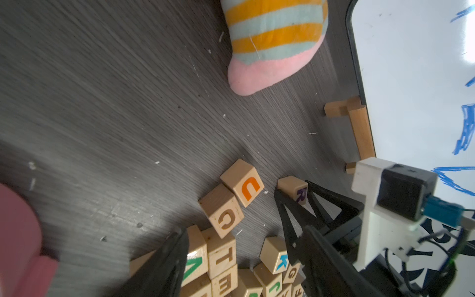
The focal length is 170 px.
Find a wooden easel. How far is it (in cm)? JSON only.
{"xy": [348, 107], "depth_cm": 22.5}
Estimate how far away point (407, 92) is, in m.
0.202
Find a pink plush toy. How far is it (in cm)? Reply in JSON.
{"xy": [277, 30], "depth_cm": 10.5}
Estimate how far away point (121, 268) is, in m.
0.138
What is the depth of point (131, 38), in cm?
11.6
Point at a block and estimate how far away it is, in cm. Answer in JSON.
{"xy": [241, 178], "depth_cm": 15.8}
